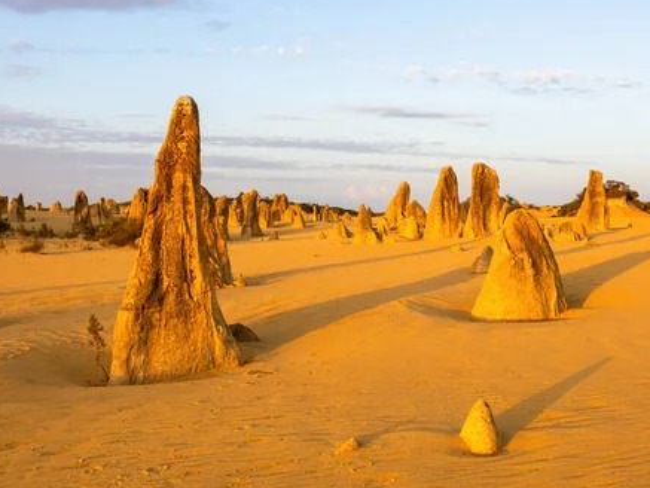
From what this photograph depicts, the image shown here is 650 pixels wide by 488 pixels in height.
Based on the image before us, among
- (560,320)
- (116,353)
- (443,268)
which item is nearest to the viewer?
(116,353)

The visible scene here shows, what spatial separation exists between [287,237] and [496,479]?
36.5 metres

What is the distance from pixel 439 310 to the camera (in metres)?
13.4

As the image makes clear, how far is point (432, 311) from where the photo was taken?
42.6 feet

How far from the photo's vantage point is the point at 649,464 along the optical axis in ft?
17.3

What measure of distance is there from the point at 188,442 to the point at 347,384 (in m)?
2.63

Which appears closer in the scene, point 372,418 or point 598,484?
point 598,484

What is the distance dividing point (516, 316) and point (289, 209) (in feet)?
188

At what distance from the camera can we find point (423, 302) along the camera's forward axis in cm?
1397

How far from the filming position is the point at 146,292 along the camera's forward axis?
914cm

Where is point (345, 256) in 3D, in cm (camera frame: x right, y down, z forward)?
(80, 48, 2612)

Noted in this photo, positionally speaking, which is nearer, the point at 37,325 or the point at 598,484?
the point at 598,484

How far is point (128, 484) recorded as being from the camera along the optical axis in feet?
16.8

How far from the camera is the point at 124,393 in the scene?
7.95 meters

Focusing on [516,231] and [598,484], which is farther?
[516,231]

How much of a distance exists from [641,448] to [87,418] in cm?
511

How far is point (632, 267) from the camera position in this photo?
58.1ft

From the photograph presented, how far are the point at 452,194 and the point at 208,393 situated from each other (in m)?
28.4

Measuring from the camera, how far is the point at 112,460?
18.5ft

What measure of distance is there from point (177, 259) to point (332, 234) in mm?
28843

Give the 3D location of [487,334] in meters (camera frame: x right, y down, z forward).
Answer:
(2.52, 1.40, 10.60)

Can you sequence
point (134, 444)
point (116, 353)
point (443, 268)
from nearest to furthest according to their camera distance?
1. point (134, 444)
2. point (116, 353)
3. point (443, 268)

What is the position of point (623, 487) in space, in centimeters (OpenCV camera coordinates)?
(214, 174, 486)
